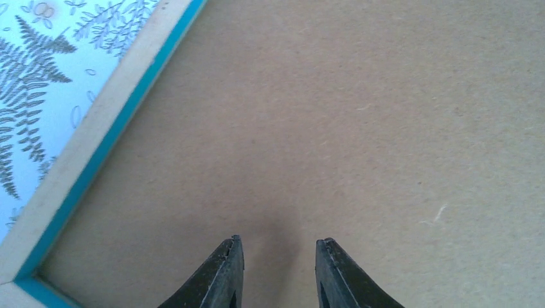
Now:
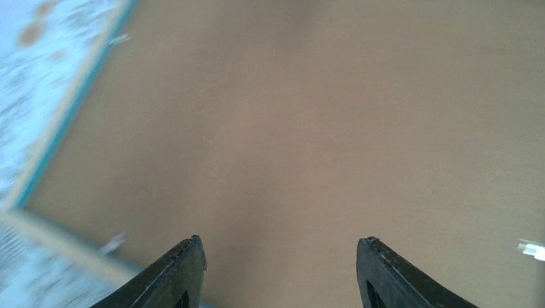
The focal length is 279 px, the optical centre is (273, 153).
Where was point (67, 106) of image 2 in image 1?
out of view
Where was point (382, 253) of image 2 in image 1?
on the gripper
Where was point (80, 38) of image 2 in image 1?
out of view
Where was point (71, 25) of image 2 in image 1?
out of view
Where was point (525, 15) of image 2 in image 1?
out of view
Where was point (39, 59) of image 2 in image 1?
out of view
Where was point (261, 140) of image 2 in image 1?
[495, 161]
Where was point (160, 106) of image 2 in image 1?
[302, 20]
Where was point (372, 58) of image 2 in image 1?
out of view
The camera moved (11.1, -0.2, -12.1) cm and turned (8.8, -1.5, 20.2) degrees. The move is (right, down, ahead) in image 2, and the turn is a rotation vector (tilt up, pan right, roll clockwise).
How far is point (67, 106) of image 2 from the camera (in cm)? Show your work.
In image 1: out of view, so can't triangulate
Estimated depth ≈ 30.3 cm
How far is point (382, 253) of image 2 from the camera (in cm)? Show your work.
In image 1: it moves with the camera, so can't triangulate
Estimated depth ≈ 7.5 cm
